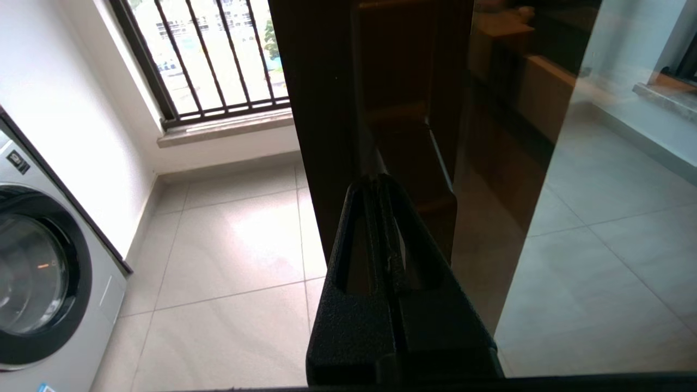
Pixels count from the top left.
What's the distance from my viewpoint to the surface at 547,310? around 1.16 m
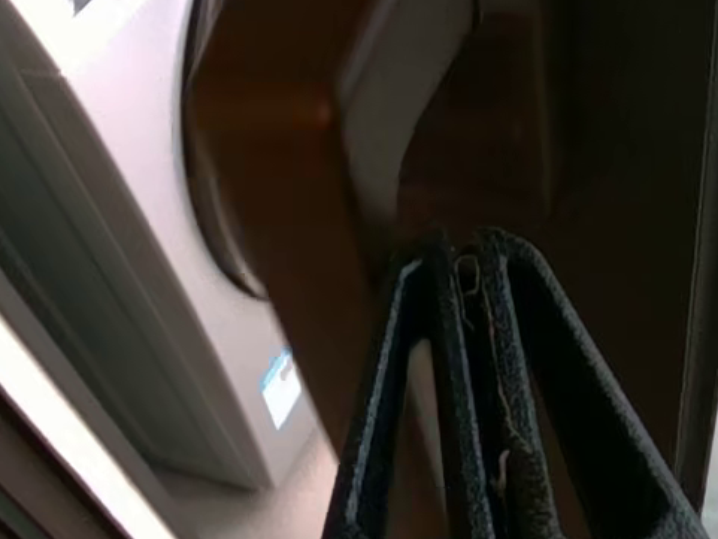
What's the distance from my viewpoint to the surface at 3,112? around 0.84 m
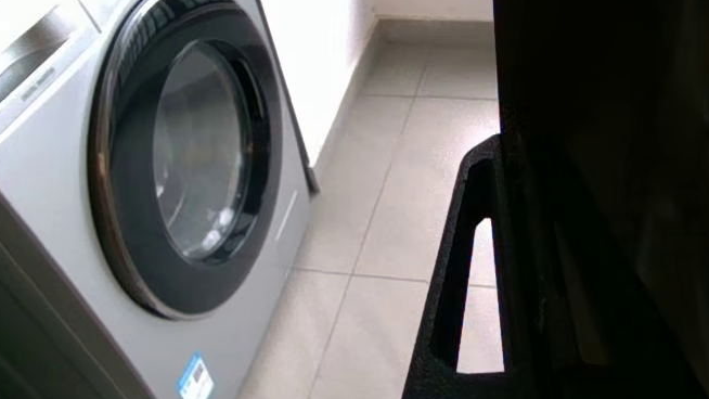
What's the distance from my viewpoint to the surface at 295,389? around 1.29 m
